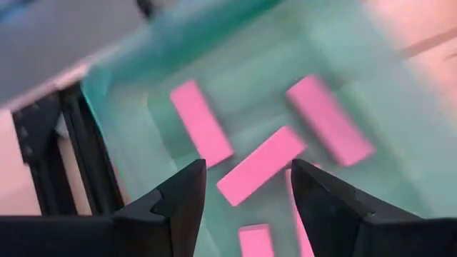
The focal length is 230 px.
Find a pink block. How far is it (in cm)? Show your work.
Position in the image: (283, 146)
Edge pixels: (224, 196), (297, 135)
Apparent span = √((297 - 224)² + (196 - 135)²) = 95 px
True span ≈ 7.9 cm
Distance from the camera = focal length · true span / apparent span = 230 · 7.9 / 95 = 19.1 cm
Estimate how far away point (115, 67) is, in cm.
19.2
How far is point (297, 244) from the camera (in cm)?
19.1
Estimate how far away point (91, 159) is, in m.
0.227
